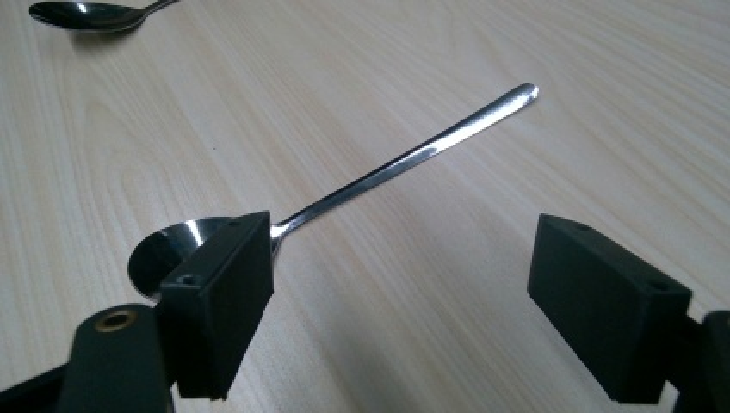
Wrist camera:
[INFO] measured depth of the point at (226, 302): 71 millimeters
[INFO] the point at (85, 117) range from camera: 188 millimeters
[INFO] depth at the point at (262, 295): 91 millimeters
